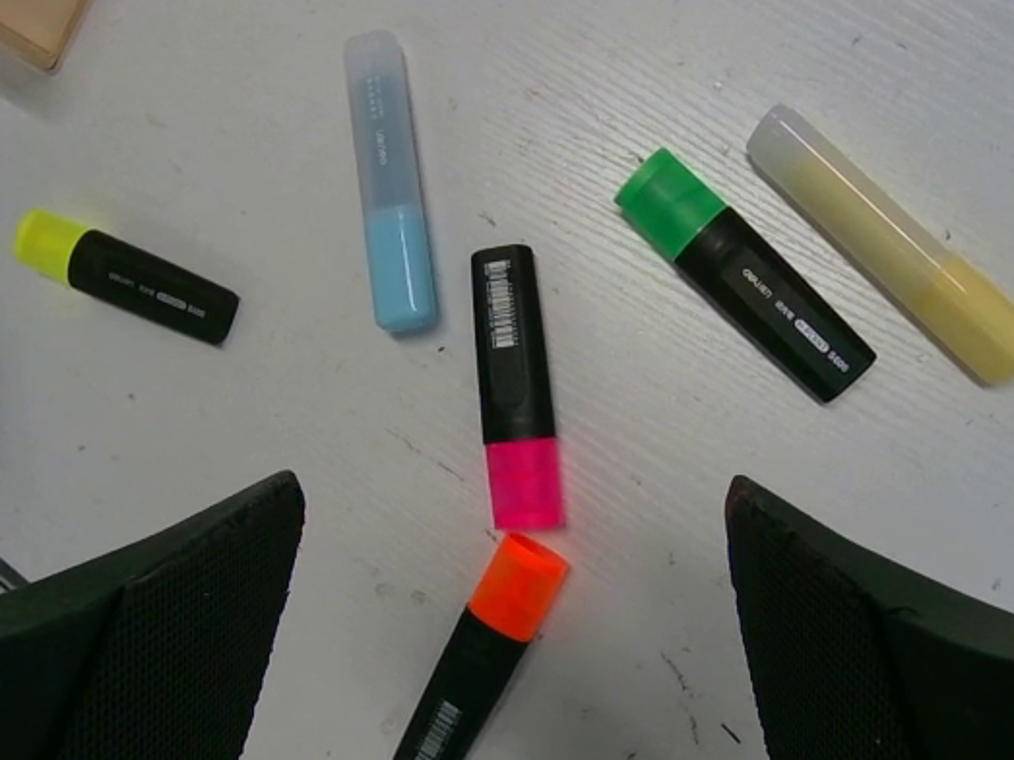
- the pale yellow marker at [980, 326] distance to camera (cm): 24
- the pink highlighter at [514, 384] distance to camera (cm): 28
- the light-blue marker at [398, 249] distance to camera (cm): 29
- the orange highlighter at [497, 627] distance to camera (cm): 28
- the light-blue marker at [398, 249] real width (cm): 2
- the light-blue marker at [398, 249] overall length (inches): 5
